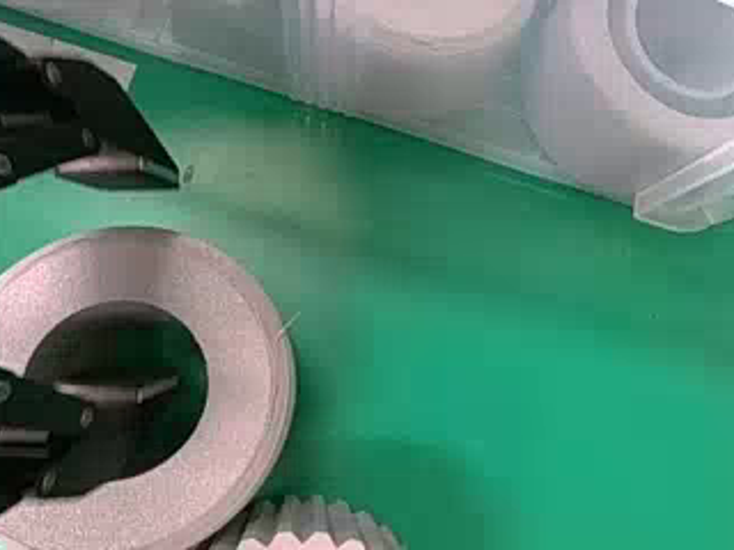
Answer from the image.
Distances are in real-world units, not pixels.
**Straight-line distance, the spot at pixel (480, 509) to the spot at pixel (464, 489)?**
0.4 inches

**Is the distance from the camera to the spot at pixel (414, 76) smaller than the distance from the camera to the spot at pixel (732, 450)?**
yes

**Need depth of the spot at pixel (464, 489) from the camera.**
7.7 inches

